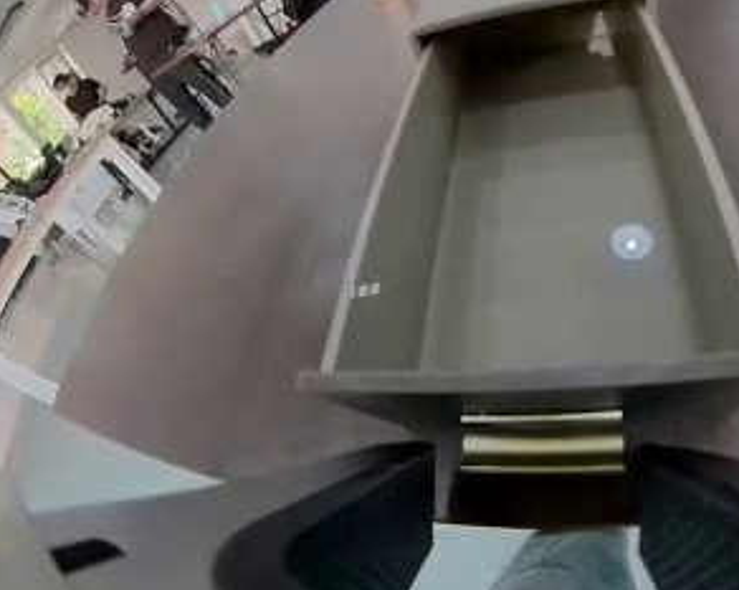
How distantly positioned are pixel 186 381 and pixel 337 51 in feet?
1.310

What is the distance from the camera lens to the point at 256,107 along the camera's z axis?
0.461 metres

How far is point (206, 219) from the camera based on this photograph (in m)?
0.356

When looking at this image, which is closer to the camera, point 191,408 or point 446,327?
point 446,327

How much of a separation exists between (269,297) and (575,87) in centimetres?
19.9

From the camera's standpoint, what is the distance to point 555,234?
0.123 meters

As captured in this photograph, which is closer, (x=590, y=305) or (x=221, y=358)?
(x=590, y=305)

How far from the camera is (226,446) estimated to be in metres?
0.188

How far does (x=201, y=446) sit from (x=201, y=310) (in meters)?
0.100

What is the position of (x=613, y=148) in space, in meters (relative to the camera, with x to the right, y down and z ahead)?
(0.092, -0.060, 0.122)

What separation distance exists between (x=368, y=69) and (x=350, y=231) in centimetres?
22.4

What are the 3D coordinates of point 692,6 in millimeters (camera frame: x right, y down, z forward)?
(235, -240, 181)

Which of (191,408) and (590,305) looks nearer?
(590,305)

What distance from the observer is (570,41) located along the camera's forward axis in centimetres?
16.5

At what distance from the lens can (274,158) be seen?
343mm

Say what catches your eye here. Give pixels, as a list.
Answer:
- brass handle (545, 444)

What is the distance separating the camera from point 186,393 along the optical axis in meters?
0.231

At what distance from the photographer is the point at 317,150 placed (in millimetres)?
306
